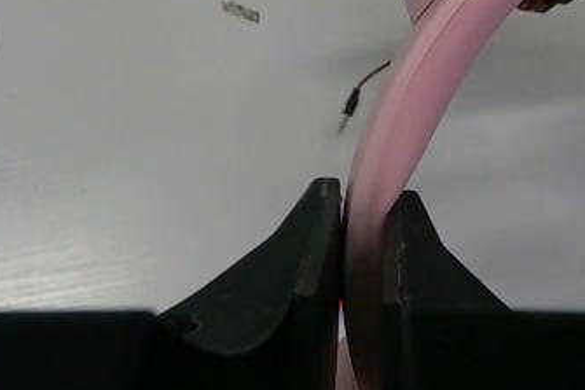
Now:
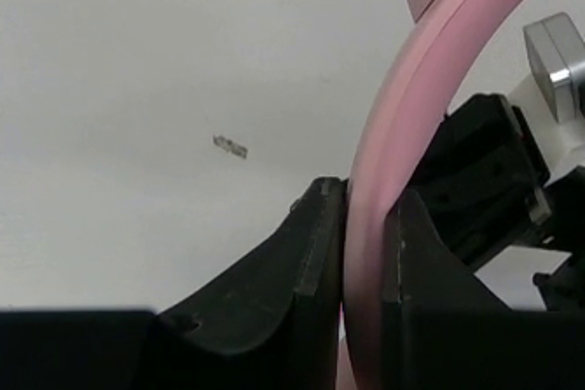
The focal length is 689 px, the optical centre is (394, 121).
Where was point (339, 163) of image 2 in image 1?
[358, 22]
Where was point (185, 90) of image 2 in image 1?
out of view
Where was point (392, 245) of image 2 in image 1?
on the gripper
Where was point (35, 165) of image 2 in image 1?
[39, 46]
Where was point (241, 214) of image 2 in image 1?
[260, 81]
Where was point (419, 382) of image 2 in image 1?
on the gripper
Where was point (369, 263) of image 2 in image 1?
on the gripper
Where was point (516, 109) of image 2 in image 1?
out of view
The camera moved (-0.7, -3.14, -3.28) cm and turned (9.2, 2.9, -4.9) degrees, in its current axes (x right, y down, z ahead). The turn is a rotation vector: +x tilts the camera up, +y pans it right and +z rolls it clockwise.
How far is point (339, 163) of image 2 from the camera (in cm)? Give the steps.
Match in image 1: (358, 22)
Lens distortion: small
With the camera's turn undone = (358, 22) rotated by (-9.2, -2.9, 4.9) degrees = (327, 129)
Parallax in y = 129 - 163 = -34 px
Pixels from centre = 129 - 121 = 8 px
Depth = (focal length × move down - pixels from centre × move ahead) / parallax = (689 × (-3.14) - 8 × (-3.28)) / (-34) = (-2163.46 - (-26.24)) / (-34) = -2137.22 / (-34) = 62.9 cm
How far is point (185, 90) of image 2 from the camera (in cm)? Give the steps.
Match in image 1: out of view, so can't triangulate
Depth by eye ≈ 58.4 cm
